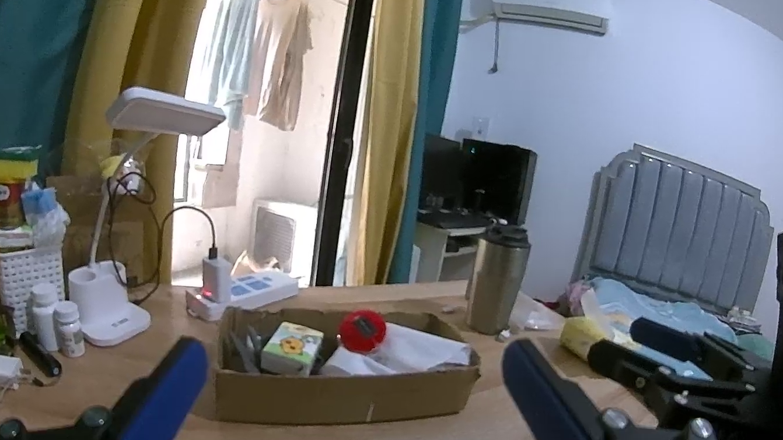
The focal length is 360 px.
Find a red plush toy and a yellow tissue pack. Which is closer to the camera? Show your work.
Red plush toy: pixel (362, 330), depth ≈ 36.9 cm
Yellow tissue pack: pixel (585, 334), depth ≈ 45.4 cm
Comparison: 36.9 < 45.4
Closer to the camera: red plush toy
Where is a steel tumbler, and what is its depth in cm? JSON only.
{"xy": [497, 282], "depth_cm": 51.7}
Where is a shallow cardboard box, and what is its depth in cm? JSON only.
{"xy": [343, 401], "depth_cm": 30.3}
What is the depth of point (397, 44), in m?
1.066
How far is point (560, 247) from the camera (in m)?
2.010
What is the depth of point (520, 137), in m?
2.048
